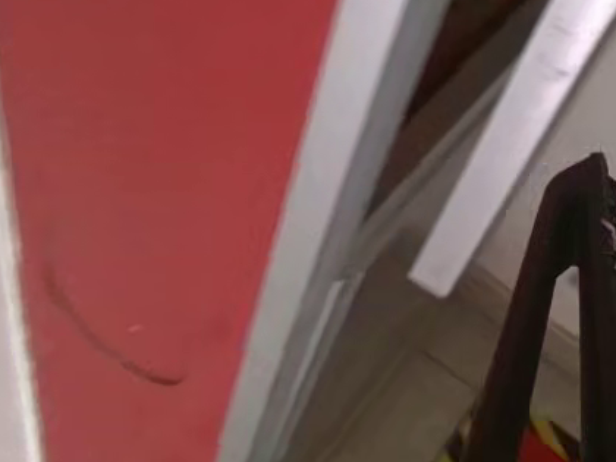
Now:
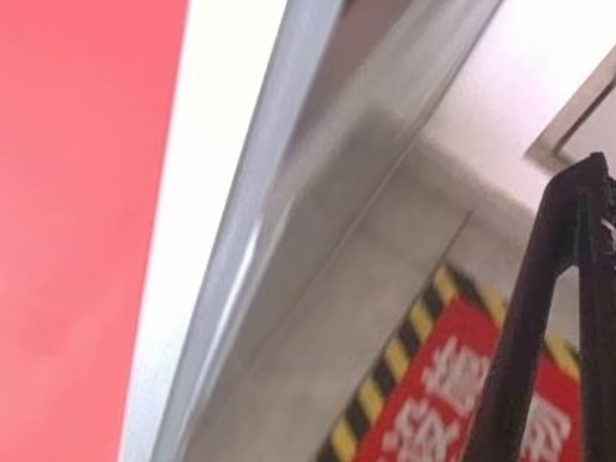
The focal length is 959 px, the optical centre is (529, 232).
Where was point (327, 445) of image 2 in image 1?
out of view
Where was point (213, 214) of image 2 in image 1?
[308, 257]
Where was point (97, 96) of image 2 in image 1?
[236, 167]
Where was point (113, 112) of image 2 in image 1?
[245, 179]
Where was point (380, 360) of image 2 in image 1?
out of view
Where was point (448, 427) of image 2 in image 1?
out of view
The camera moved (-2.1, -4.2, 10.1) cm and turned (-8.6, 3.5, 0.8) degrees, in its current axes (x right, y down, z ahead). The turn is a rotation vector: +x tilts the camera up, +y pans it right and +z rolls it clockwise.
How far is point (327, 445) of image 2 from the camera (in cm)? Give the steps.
Same point in image 1: out of view, so can't triangulate
Depth ≈ 136.1 cm
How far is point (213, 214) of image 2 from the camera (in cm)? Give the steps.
Same point in image 1: (308, 257)
Lens distortion: small
With the camera's turn undone = (308, 257) rotated by (8.6, -3.5, -0.8) degrees = (243, 115)
Parallax in y = 115 − 214 = -99 px
Pixels from centre = 115 − 232 = -117 px
Depth = (focal length × move down − pixels from centre × move ahead) ÷ parallax = (959 × (-4.2) − (-117) × 10.1) ÷ (-99) = (-4027.8 − (-1181.7)) ÷ (-99) = -2846.1 ÷ (-99) = 28.7 cm
